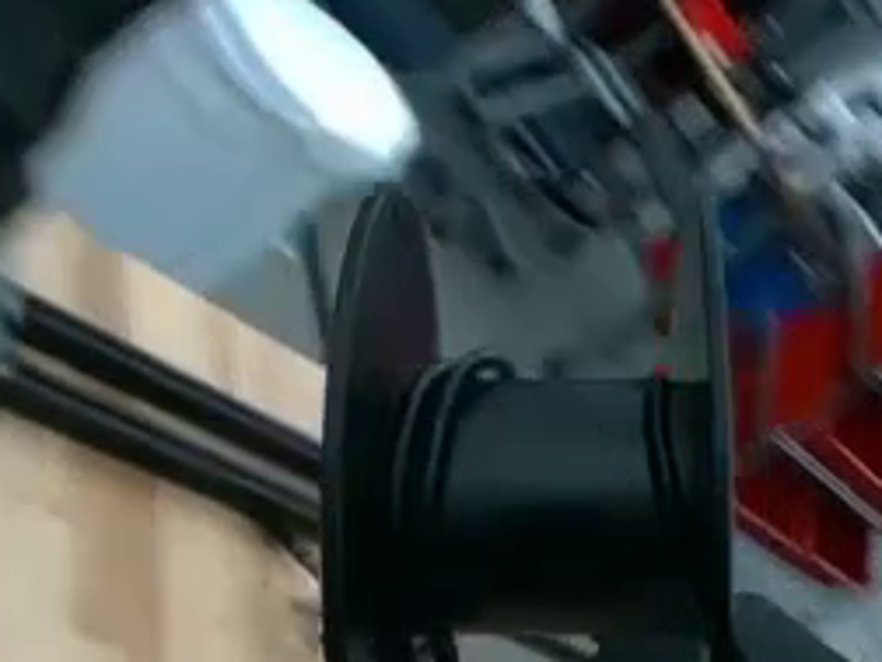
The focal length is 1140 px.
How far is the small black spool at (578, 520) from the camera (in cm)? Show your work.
Actual span ≈ 4.1 cm
Endpoints: (323, 520), (729, 520)
Apparent span = 729 - 323 = 406 px
Distance = focal length · actual span / apparent span = 1140 · 4.1 / 406 = 11.5 cm
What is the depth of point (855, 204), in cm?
347.2
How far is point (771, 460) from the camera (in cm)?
334.5
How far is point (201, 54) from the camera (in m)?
1.576
